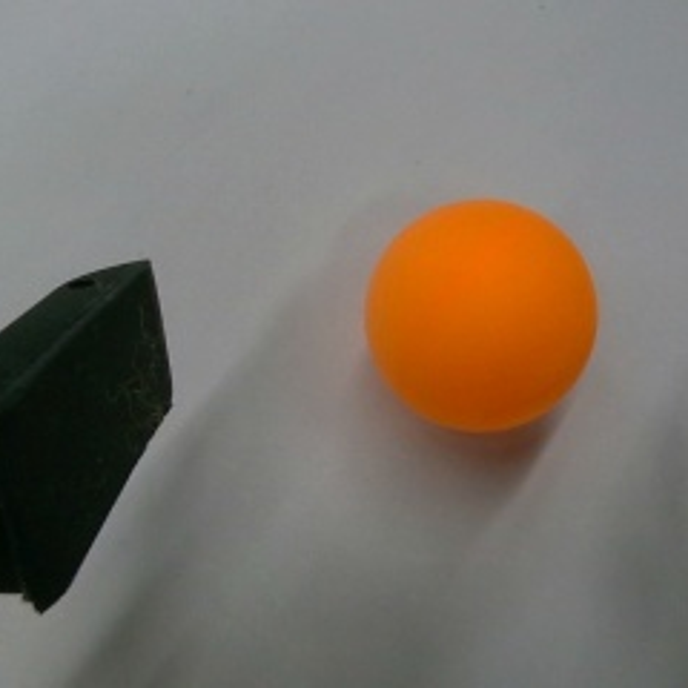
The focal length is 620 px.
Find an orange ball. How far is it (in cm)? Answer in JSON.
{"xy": [483, 305], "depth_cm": 9.1}
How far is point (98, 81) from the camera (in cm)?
14.1
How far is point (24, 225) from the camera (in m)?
0.126
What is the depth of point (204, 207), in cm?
13.2
